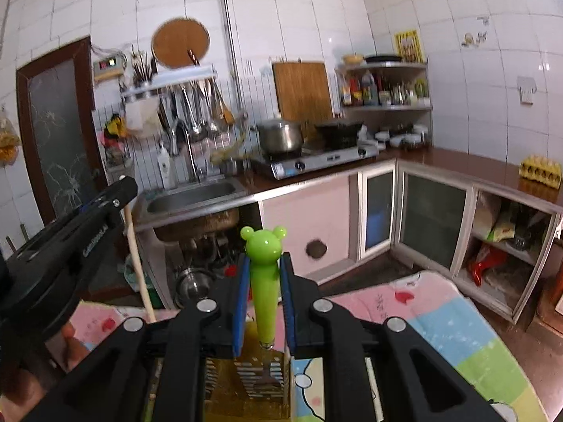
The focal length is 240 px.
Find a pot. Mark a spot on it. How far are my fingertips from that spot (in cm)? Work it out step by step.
Where the fingertips would meet: at (265, 263), depth ≈ 12.9 cm
Pot: at (280, 136), depth ≈ 123.5 cm
Ahead = object depth - fingertip depth = 123.5 - 12.9 = 110.6 cm
Right of the fingertips ≈ 9.2 cm
Down from the fingertips ≈ -35.0 cm
Total distance = √(ahead² + right² + down²) = √(110.6² + 9.2² + (-35.0)²) = 116.4 cm
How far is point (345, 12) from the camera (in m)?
1.56
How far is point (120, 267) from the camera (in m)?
1.26
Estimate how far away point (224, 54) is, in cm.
136.8
